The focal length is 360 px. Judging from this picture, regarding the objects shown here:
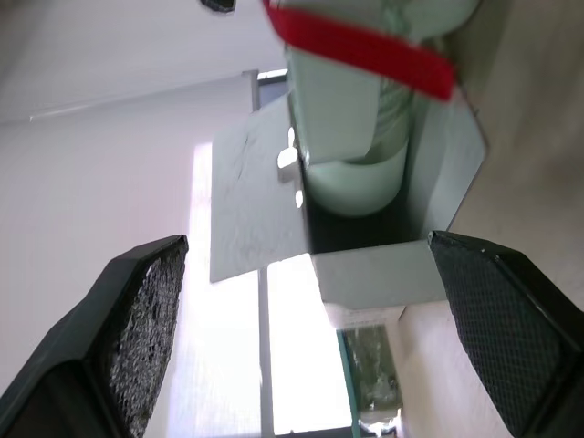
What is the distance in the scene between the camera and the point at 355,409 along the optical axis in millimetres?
515

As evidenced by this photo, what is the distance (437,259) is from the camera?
10.2 cm

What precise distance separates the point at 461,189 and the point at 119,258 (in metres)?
0.128

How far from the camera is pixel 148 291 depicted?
0.073m

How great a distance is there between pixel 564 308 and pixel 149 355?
7.9 cm

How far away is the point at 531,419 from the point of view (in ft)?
0.213

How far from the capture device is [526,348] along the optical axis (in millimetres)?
65

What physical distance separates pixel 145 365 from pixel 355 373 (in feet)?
1.776

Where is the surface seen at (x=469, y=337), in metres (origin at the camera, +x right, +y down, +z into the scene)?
(0.042, 0.029, 0.085)

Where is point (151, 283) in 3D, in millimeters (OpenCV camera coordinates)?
(-30, 14, 75)

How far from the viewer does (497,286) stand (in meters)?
0.072

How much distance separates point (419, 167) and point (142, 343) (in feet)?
0.521

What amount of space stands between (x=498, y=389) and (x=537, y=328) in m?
0.021

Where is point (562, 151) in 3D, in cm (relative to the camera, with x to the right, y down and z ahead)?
(6.8, -1.6, 9.0)

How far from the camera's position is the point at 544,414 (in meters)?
0.062

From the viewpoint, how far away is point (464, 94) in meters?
0.128

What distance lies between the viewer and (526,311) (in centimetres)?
6.5
